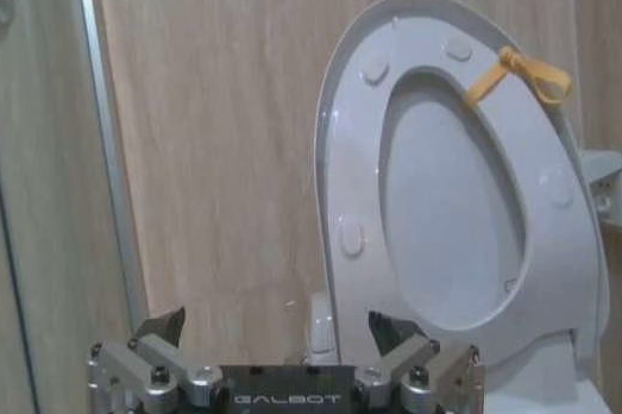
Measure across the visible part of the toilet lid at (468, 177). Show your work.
Physical span: about 35.3 cm
Opposite edges: (317, 192), (577, 167)
Span in pixels = sqrt((577 - 317)^2 + (192 - 167)^2) = 261 px
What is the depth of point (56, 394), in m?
0.580
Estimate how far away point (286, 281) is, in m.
0.875
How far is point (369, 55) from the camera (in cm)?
59.4
